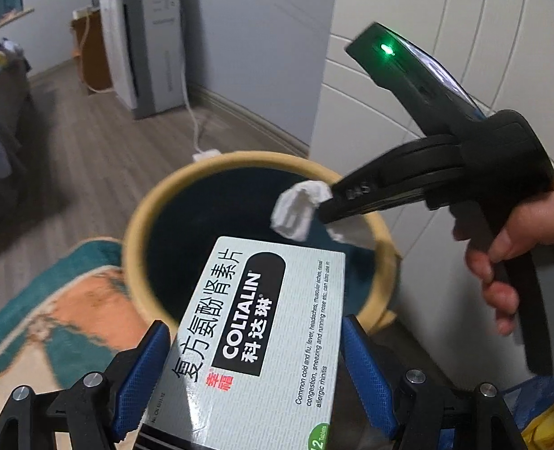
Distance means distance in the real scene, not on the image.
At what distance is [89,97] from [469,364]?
1.870 m

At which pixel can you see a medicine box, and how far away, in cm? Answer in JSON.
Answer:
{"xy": [256, 350], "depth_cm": 9.8}

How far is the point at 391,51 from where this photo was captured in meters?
0.110

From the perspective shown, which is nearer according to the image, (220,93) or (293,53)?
(293,53)

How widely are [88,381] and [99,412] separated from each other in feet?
0.042

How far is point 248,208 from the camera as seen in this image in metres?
0.373

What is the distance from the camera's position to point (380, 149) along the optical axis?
38.1cm

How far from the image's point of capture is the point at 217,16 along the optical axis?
706 millimetres

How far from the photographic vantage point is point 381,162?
114 millimetres

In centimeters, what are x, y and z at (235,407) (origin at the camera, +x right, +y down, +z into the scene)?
(-1.3, 6.3, 8.0)

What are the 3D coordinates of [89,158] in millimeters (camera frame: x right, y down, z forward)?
(-621, -241, 754)

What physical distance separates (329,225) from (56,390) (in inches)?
11.11

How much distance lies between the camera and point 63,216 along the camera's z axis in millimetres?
576

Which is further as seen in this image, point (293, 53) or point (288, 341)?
point (293, 53)

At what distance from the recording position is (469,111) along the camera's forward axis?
9.3cm

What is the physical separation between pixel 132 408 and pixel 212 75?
41.91 inches

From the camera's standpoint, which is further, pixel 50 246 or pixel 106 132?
pixel 106 132

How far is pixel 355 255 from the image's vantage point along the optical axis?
11.78 inches
